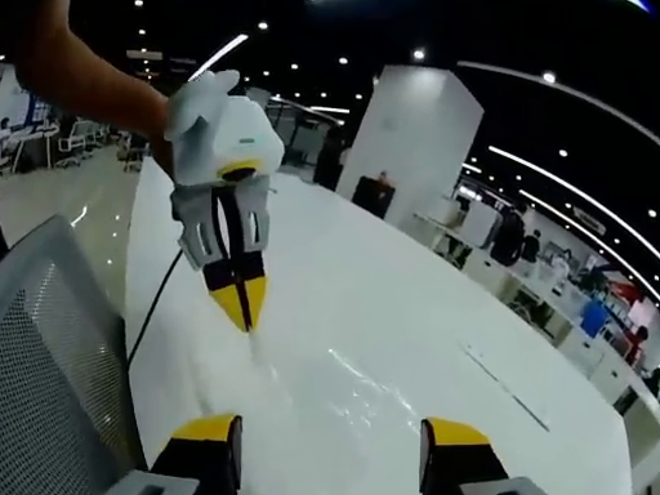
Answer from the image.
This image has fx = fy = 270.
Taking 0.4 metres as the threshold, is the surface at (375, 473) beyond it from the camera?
no
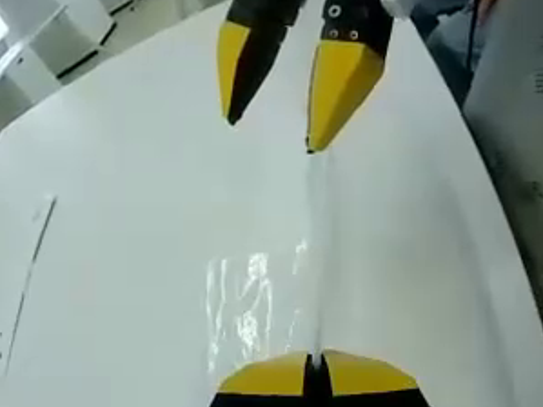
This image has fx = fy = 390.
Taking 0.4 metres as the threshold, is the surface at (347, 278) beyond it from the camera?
no
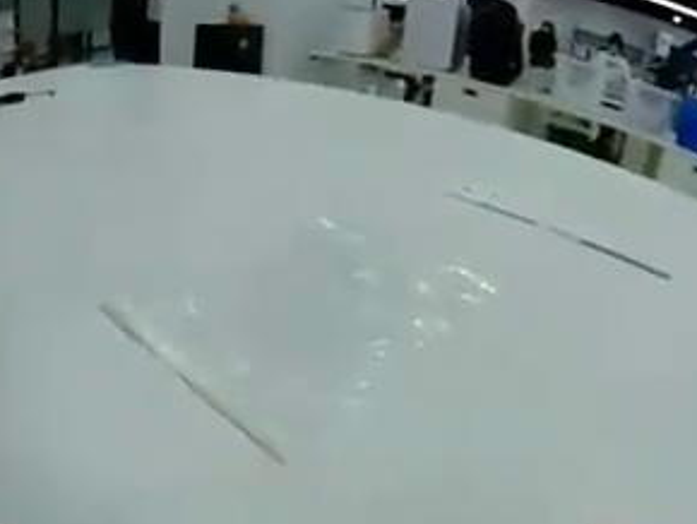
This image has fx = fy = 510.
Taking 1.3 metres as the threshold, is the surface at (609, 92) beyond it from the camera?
yes
